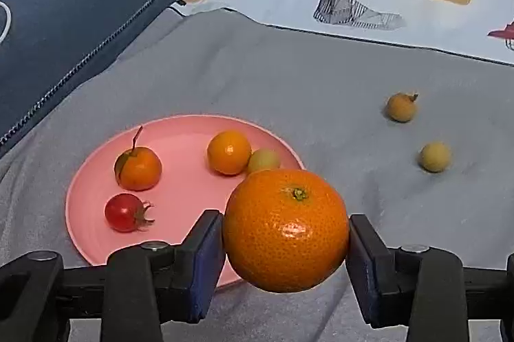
What is the direct line distance between the orange fruit at column 285, row 222 and the pink plate at column 189, row 188 (cm)? Answer in a sentence.

My estimate is 32.4 centimetres.

I'm curious how wide the orange fruit at column 285, row 222 is. Use cm. Tell me briefly.

Probably around 3.2 centimetres.

Please tell me the depth of the pink plate as seen from the camera. Use cm. Tell me briefly.

Maybe 43.5 centimetres.

